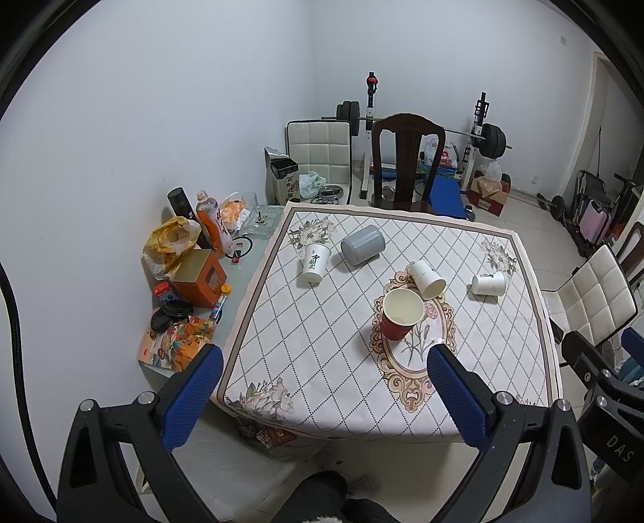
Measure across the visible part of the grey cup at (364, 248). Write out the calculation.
True size: about 8.6 cm
Endpoints: (355, 231), (370, 258)
Size in the image = sqrt((370 - 355)^2 + (258 - 231)^2) = 31 px
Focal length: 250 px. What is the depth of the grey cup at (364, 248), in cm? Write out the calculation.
Distance = focal length * true size / size in the image = 250 * 8.6 / 31 = 69.4 cm
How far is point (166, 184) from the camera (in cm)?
59.5
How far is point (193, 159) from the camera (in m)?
0.68
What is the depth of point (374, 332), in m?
0.57
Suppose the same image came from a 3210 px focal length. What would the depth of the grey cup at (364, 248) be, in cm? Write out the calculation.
Distance = focal length * true size / size in the image = 3210 * 8.6 / 31 = 890.5 cm
